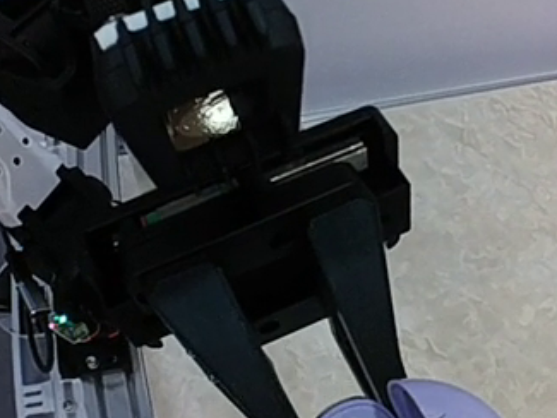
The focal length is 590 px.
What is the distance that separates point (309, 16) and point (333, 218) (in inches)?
20.97

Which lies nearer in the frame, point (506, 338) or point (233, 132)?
point (233, 132)

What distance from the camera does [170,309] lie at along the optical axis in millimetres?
147

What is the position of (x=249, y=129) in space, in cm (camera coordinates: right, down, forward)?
(-0.6, -1.6, 11.6)

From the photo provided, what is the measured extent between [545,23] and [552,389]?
512mm

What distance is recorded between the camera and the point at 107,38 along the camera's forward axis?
0.10m

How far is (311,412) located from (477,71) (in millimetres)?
537

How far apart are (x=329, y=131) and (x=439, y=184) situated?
1.650 ft

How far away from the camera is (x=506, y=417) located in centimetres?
48.1

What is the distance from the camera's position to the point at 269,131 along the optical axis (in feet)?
0.39

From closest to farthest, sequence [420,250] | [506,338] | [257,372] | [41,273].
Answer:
[257,372] < [41,273] < [506,338] < [420,250]

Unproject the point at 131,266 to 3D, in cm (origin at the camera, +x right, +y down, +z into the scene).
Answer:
(-3.9, 1.6, 15.3)

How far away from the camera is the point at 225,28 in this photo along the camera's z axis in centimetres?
9.0

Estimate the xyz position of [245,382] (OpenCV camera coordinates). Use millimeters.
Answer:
(-9, 43, 140)

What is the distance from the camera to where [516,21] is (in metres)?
0.72

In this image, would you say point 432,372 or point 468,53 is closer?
point 432,372

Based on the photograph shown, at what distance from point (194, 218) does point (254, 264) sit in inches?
0.83

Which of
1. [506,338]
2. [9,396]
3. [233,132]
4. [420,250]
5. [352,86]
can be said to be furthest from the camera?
[352,86]

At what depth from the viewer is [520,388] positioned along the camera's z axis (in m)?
0.50

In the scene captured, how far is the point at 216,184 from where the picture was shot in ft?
0.54

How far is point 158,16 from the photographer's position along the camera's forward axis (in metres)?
0.09

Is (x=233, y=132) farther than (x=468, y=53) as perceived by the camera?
No
